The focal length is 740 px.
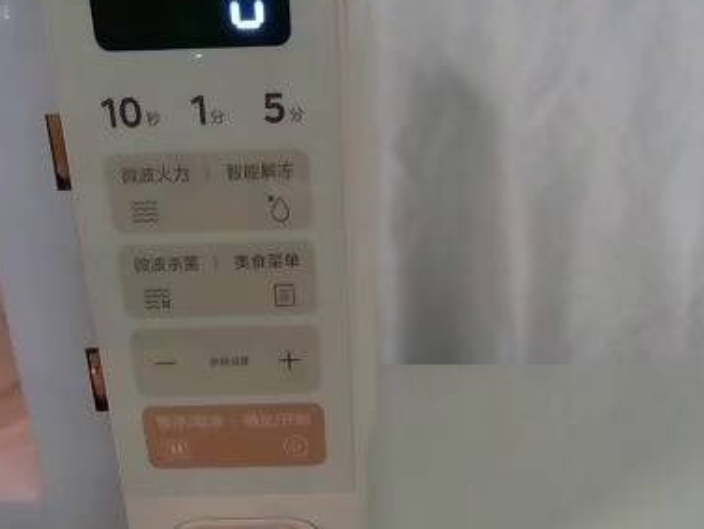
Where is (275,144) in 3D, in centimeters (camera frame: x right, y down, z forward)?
(-2.1, -3.3, 21.1)

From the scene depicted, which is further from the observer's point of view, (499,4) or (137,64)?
(499,4)

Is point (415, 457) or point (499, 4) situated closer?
point (415, 457)

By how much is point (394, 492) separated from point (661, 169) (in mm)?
332

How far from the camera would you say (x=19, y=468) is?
29.3 cm

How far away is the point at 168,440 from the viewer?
0.777ft

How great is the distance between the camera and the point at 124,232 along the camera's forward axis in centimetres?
21.9

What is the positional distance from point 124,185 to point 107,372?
60mm

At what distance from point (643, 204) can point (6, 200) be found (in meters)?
0.461

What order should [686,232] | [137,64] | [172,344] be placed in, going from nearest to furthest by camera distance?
1. [137,64]
2. [172,344]
3. [686,232]

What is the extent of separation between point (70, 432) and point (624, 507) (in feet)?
0.825

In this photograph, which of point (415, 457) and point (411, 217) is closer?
point (415, 457)

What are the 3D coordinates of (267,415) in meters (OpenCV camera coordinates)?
(-0.027, 0.049, 0.234)

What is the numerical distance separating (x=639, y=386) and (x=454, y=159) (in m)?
0.209

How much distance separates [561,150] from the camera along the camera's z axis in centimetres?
54.4

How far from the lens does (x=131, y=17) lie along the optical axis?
20.3cm

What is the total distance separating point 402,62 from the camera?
537mm

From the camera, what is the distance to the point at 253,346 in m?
0.228

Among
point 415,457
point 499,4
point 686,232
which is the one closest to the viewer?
point 415,457

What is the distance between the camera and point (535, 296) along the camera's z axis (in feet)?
1.891

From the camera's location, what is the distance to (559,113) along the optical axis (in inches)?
21.15

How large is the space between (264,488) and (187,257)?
0.082 m

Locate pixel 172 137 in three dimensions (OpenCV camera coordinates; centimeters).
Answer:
(-5.0, -3.5, 21.1)
